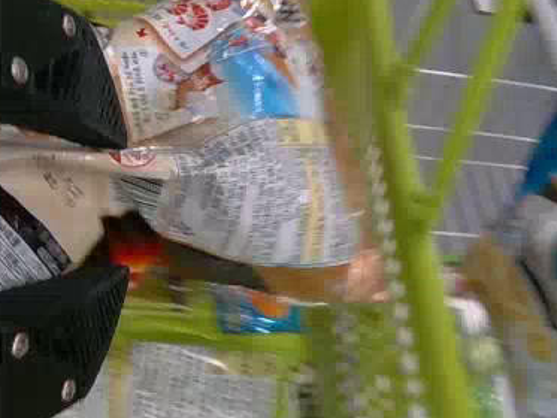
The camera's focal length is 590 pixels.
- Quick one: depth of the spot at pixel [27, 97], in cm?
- The depth is 13.0 centimeters.
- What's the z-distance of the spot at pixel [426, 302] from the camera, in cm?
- Close to 25.4 centimeters.
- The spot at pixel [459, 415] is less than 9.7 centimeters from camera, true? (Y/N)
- N
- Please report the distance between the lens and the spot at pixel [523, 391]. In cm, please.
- I'd say 47.6 centimeters.
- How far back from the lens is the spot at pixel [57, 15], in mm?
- The camera is 138 millimeters from the spot at pixel [57, 15].
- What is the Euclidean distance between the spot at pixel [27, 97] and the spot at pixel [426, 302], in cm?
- 18.3 centimeters
